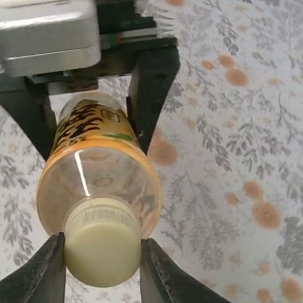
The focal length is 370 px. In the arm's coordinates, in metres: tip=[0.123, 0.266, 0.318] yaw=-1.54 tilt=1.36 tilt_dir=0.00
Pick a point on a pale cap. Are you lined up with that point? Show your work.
Pale cap: pixel (102, 243)
Spot straight below the gripper: (104, 244)
Gap right in the image ≈ -0.001 m
Gap up in the image ≈ -0.004 m
Image right, in the arm's axes = (cos(yaw), sin(yaw)) = (cos(-1.54), sin(-1.54)) = (0.031, -1.000)
Image up, in the arm's axes = (-sin(yaw), cos(yaw)) = (1.000, 0.031)
Move = gap right × image right + gap up × image up = -0.001 × (0.031, -1.000) + (-0.004) × (1.000, 0.031) = (-0.004, 0.001) m
Target = tip + move = (0.123, 0.266) + (-0.004, 0.001) = (0.119, 0.267) m
Length of the move = √((-0.004)² + 0.001²) = 0.004 m
Lined up (within 0.02 m)? 0.004 < 0.02, so yes
